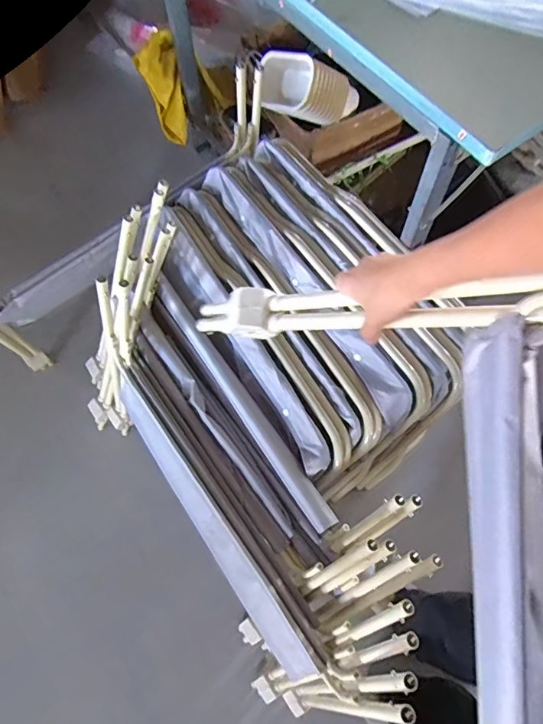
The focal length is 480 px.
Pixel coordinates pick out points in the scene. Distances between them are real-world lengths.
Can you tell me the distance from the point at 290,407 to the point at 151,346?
13.65 inches

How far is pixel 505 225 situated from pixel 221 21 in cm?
192.6

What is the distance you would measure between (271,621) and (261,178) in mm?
898

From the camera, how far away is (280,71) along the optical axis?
1.31 m

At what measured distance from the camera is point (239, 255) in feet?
3.37

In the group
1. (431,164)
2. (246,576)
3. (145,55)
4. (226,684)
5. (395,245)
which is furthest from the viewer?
(145,55)

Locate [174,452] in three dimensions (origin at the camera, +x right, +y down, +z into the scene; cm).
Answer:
(-18.9, 17.7, 93.0)

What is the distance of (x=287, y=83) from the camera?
132.0 cm

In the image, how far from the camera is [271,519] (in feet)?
2.96

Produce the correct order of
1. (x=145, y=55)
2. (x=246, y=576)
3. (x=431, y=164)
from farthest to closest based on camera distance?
(x=145, y=55), (x=246, y=576), (x=431, y=164)

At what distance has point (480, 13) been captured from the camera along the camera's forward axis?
76.0cm

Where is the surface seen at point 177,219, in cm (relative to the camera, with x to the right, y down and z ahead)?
(-21.2, -32.1, 107.2)

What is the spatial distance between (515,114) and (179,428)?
86.1 cm

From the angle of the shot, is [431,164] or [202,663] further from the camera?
[202,663]

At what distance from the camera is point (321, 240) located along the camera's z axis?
0.99 m

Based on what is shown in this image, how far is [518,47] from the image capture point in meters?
0.77

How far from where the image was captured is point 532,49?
757 millimetres

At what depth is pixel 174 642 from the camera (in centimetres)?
116.3

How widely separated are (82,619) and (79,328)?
2.478ft

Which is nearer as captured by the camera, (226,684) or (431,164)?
(431,164)

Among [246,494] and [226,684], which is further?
[226,684]

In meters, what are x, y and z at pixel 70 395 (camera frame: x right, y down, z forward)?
(-0.566, 0.094, 1.343)

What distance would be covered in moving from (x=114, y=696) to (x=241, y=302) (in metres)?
1.06
